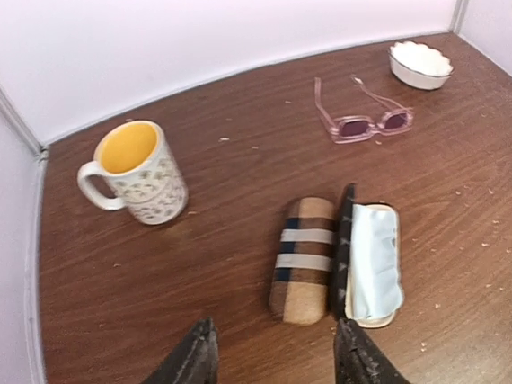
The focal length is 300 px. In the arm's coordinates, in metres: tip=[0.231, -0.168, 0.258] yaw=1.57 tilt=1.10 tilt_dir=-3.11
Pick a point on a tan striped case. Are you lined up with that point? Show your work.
Tan striped case: pixel (299, 289)
Going straight down, the gripper lands at: (287, 368)
Error right in the image ≈ 0.014 m
Error up in the image ≈ 0.082 m
Image right, in the arm's axes = (cos(yaw), sin(yaw)) = (cos(1.57), sin(1.57)) = (0.001, 1.000)
Image up, in the arm's axes = (-sin(yaw), cos(yaw)) = (-1.000, 0.001)
Move = error right × image right + error up × image up = 0.014 × (0.001, 1.000) + 0.082 × (-1.000, 0.001) = (-0.082, 0.014) m
Target = tip + move = (0.231, -0.168) + (-0.082, 0.014) = (0.149, -0.154) m
Length of the move = √((-0.082)² + 0.014²) = 0.083 m
Lined up (within 0.02 m)? 0.083 ≥ 0.02, so no
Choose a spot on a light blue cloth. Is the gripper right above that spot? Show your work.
Light blue cloth: pixel (375, 275)
Going straight down, the gripper lands at: (287, 368)
Error right in the image ≈ 0.102 m
Error up in the image ≈ 0.098 m
Image right, in the arm's axes = (cos(yaw), sin(yaw)) = (cos(1.57), sin(1.57)) = (0.001, 1.000)
Image up, in the arm's axes = (-sin(yaw), cos(yaw)) = (-1.000, 0.001)
Move = error right × image right + error up × image up = 0.102 × (0.001, 1.000) + 0.098 × (-1.000, 0.001) = (-0.098, 0.102) m
Target = tip + move = (0.231, -0.168) + (-0.098, 0.102) = (0.133, -0.066) m
Length of the move = √((-0.098)² + 0.102²) = 0.141 m
Lined up (within 0.02 m)? 0.141 ≥ 0.02, so no
